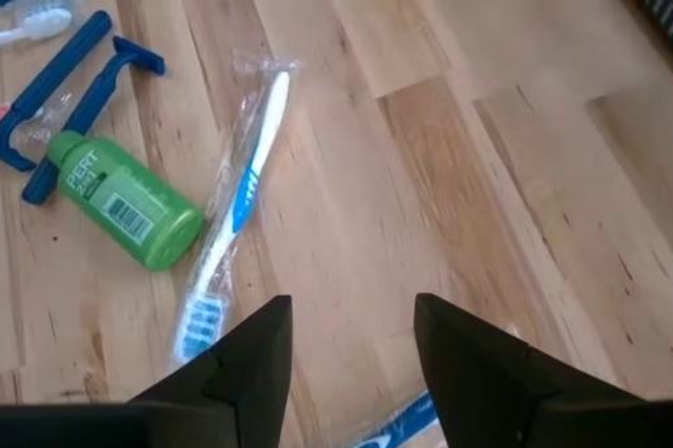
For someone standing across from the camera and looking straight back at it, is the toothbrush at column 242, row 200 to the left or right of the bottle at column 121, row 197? Left
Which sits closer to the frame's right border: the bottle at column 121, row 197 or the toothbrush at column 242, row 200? The toothbrush
